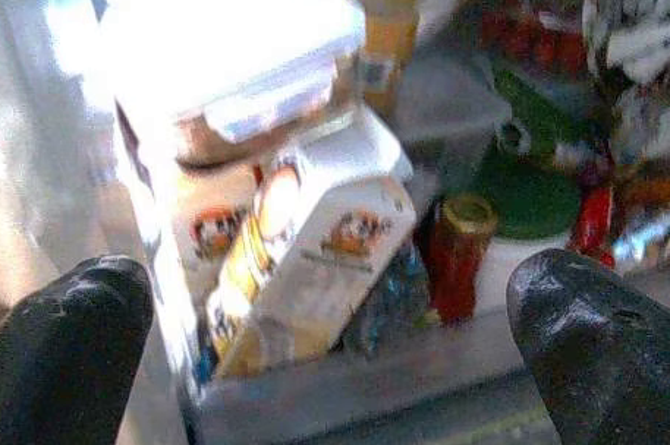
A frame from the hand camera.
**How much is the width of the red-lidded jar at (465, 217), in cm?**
Looks like 3.5 centimetres.

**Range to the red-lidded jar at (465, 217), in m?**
Around 0.396 metres.

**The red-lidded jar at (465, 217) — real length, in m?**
0.093 metres.

